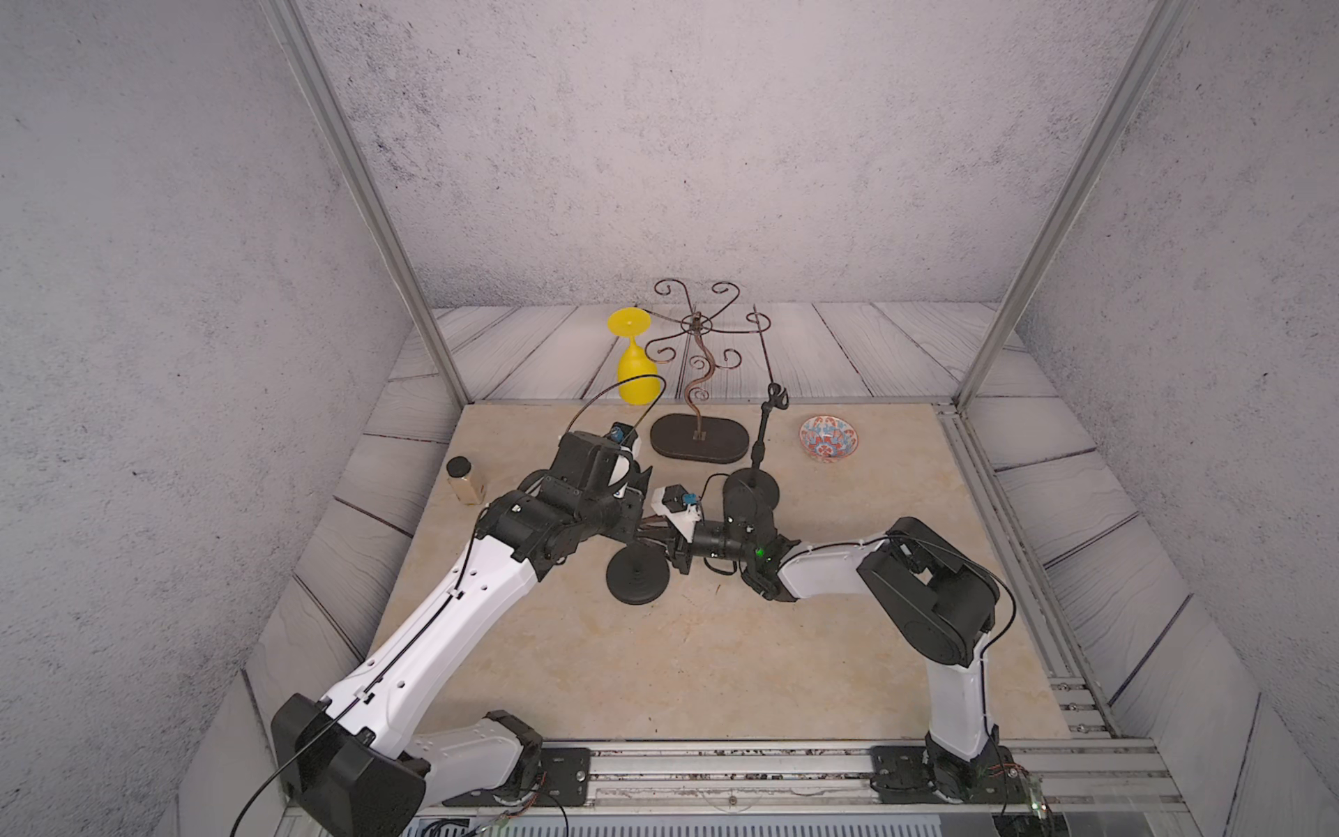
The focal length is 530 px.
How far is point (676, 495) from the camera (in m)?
0.73
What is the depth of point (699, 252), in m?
1.00
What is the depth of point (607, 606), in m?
0.92
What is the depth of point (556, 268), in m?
1.02
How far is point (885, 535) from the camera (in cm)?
58.2
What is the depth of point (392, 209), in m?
0.93
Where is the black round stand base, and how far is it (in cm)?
(752, 492), 74.2 cm
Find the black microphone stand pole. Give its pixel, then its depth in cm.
(759, 444), 96.6 cm
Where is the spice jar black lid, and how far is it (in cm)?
(457, 466), 99.9 cm
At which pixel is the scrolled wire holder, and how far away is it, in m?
(701, 323), 0.920 m
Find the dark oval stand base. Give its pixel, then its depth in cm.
(724, 440), 117.0 cm
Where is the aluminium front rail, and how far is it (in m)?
(635, 780), 0.756 m
